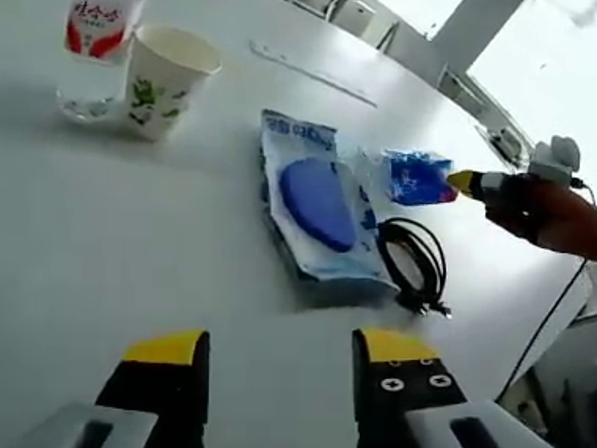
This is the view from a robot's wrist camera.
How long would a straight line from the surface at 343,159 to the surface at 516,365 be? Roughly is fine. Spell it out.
Thirty-seven centimetres
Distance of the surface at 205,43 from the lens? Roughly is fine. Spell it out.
Twenty-three centimetres
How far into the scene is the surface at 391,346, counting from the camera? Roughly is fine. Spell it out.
Nine centimetres
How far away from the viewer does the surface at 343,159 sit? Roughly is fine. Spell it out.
Forty-one centimetres
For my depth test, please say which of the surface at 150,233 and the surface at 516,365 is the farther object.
The surface at 516,365
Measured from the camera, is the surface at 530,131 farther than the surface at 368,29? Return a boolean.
False
